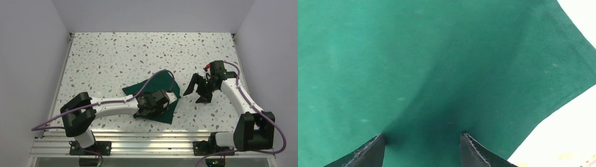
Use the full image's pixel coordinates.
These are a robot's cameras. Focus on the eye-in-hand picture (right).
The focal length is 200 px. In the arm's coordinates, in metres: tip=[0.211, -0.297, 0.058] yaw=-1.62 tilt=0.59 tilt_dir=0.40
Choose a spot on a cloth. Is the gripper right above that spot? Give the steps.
Cloth: pixel (421, 55)
Where the gripper would land: (427, 130)
Gap right in the picture ≈ -0.005 m
Gap up in the picture ≈ 0.058 m
Picture right, in the arm's axes = (cos(yaw), sin(yaw)) = (cos(-1.62), sin(-1.62)) = (-0.049, -0.999)
Picture up, in the arm's axes = (-sin(yaw), cos(yaw)) = (0.999, -0.049)
Move = gap right * picture right + gap up * picture up = -0.005 * (-0.049, -0.999) + 0.058 * (0.999, -0.049) = (0.058, 0.002) m
New position = tip + move = (0.211, -0.297) + (0.058, 0.002) = (0.269, -0.295) m
Distance to move = sqrt(0.058^2 + 0.002^2) = 0.058 m
Lined up (within 0.02 m)? 0.058 >= 0.02, so no
